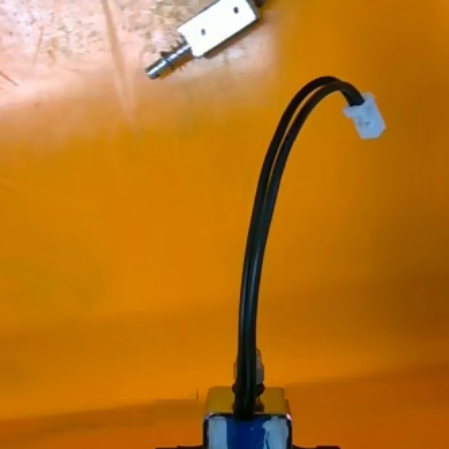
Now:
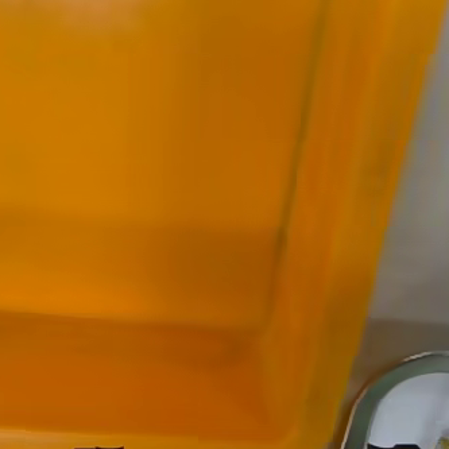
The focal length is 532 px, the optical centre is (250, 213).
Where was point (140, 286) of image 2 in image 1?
[376, 339]
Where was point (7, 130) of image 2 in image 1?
[233, 230]
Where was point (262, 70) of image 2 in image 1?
[443, 112]
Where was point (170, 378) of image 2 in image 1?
[435, 419]
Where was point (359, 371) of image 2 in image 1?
out of view
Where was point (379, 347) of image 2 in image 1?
out of view
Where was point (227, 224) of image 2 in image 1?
[444, 260]
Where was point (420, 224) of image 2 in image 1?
out of view
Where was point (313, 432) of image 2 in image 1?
out of view
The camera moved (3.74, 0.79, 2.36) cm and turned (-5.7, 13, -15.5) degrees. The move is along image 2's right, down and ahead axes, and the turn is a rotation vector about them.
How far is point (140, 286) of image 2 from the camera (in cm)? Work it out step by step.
Same point in image 1: (376, 339)
Lens distortion: small
Corrected for the turn = (376, 339) rotated by (5.7, -13, 15.5) degrees = (224, 294)
Disparity in x = 224 - 140 = 84 px
Pixels from centre = 224 - 250 = -26 px
Depth = (focal length * move right - pixels from centre * move ahead) / disparity = (532 * 3.74 - (-26) * 2.36) / 84 = (1989.68 - (-61.36)) / 84 = 2051.04 / 84 = 24.4 cm
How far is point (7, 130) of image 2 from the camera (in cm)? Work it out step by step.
Same point in image 1: (233, 230)
Lens distortion: small
Corrected for the turn = (233, 230) rotated by (5.7, -13, 15.5) degrees = (114, 155)
Disparity in x = 114 - 7 = 107 px
Pixels from centre = 114 - 250 = -136 px
Depth = (focal length * move right - pixels from centre * move ahead) / disparity = (532 * 3.74 - (-136) * 2.36) / 107 = (1989.68 - (-320.96)) / 107 = 2310.64 / 107 = 21.6 cm
